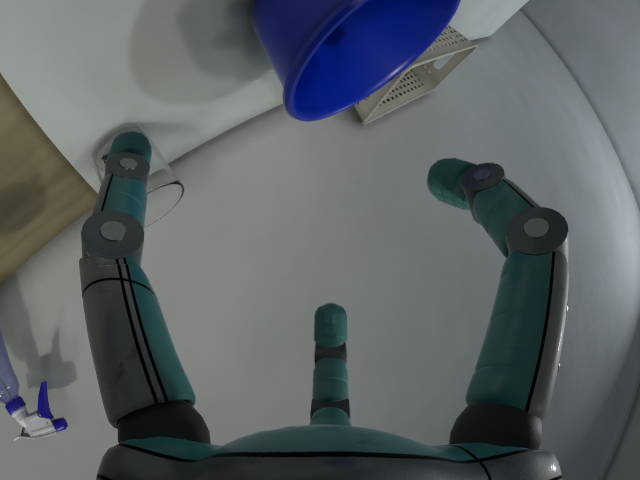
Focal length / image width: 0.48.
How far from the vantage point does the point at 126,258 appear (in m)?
0.064

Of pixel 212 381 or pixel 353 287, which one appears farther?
pixel 353 287

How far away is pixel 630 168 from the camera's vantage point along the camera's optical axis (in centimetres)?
113.2

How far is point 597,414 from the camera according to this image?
0.654 metres

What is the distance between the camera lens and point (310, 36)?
17.8cm

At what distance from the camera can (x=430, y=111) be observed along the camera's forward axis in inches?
24.05

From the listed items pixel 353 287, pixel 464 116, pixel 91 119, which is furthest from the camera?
pixel 464 116

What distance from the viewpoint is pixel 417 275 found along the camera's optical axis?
50.5 cm

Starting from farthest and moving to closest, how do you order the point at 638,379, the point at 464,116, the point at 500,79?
1. the point at 638,379
2. the point at 500,79
3. the point at 464,116

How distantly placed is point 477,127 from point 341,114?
377 millimetres

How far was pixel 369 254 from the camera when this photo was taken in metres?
0.484

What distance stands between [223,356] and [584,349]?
1004mm

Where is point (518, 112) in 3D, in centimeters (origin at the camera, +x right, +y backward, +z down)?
(61.7, -76.2, -39.6)

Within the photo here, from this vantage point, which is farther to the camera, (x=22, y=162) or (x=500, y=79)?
(x=500, y=79)

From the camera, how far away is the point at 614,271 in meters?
0.834

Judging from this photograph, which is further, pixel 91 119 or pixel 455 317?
pixel 455 317

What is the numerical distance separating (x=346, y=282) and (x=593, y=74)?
1.879 m

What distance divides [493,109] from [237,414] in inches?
36.01

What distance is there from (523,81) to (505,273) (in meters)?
1.197

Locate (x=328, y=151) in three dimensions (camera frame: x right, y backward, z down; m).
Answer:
(0.014, -0.502, -0.149)

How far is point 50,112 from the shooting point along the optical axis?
0.559 feet

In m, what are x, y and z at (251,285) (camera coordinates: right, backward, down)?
(-0.095, -0.417, 0.063)

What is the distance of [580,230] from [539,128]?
1.194 feet
